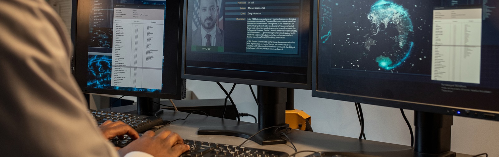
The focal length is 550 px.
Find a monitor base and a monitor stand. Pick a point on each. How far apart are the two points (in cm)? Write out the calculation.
Monitor base: pixel (248, 132), depth ~ 171.3 cm
Monitor stand: pixel (265, 119), depth ~ 178.4 cm
Gap across the image ~ 6.7 cm
Depth gap = 178.4 - 171.3 = 7.1 cm
Straight-line distance = sqrt(gap across the image**2 + depth gap**2) = sqrt(6.7**2 + 7.1**2) = 9.8 cm
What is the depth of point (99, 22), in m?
1.984
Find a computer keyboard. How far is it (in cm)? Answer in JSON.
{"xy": [127, 119], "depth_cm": 184.1}
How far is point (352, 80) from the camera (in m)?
1.498
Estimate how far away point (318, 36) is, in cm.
156.3
